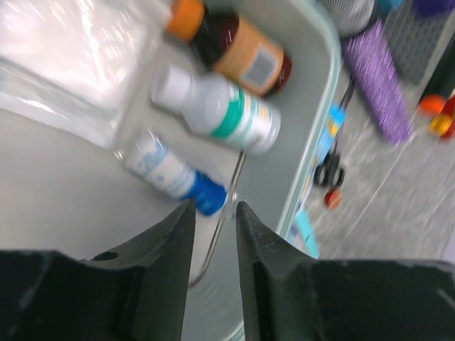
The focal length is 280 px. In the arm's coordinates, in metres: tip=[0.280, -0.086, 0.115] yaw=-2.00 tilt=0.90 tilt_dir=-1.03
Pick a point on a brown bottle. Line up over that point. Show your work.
Brown bottle: pixel (237, 55)
Where the gripper would land: (166, 182)
Gap right in the picture ≈ 0.048 m
Gap up in the picture ≈ 0.091 m
Picture right, in the arm's axes = (cos(yaw), sin(yaw)) = (cos(-2.00), sin(-2.00)) = (-0.416, -0.909)
Picture up, in the arm's axes = (-sin(yaw), cos(yaw)) = (0.909, -0.416)
Move = gap right · picture right + gap up · picture up = 0.048 · (-0.416, -0.909) + 0.091 · (0.909, -0.416) = (0.063, -0.081) m
Target = tip + move = (0.280, -0.086) + (0.063, -0.081) = (0.343, -0.167) m
Distance to move = √(0.063² + (-0.081)²) = 0.103 m
Lined up to begin with (within 0.02 m)? 0.103 ≥ 0.02, so no
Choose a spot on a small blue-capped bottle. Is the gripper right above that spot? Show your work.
Small blue-capped bottle: pixel (170, 172)
Where the gripper would land: (166, 182)
Gap right in the picture ≈ 0.003 m
Gap up in the picture ≈ 0.007 m
Picture right, in the arm's axes = (cos(yaw), sin(yaw)) = (cos(-2.00), sin(-2.00)) = (-0.416, -0.909)
Picture up, in the arm's axes = (-sin(yaw), cos(yaw)) = (0.909, -0.416)
Move = gap right · picture right + gap up · picture up = 0.003 · (-0.416, -0.909) + 0.007 · (0.909, -0.416) = (0.005, -0.006) m
Target = tip + move = (0.280, -0.086) + (0.005, -0.006) = (0.285, -0.092) m
Distance to move = √(0.005² + (-0.006)²) = 0.008 m
Lined up (within 0.02 m)? 0.008 < 0.02, so yes
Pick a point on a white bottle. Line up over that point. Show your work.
White bottle: pixel (224, 113)
Where the gripper would land: (166, 182)
Gap right in the picture ≈ 0.038 m
Gap up in the picture ≈ 0.050 m
Picture right, in the arm's axes = (cos(yaw), sin(yaw)) = (cos(-2.00), sin(-2.00)) = (-0.416, -0.909)
Picture up, in the arm's axes = (-sin(yaw), cos(yaw)) = (0.909, -0.416)
Move = gap right · picture right + gap up · picture up = 0.038 · (-0.416, -0.909) + 0.050 · (0.909, -0.416) = (0.030, -0.055) m
Target = tip + move = (0.280, -0.086) + (0.030, -0.055) = (0.310, -0.141) m
Distance to move = √(0.030² + (-0.055)²) = 0.063 m
Lined up to begin with (within 0.02 m)? 0.063 ≥ 0.02, so no
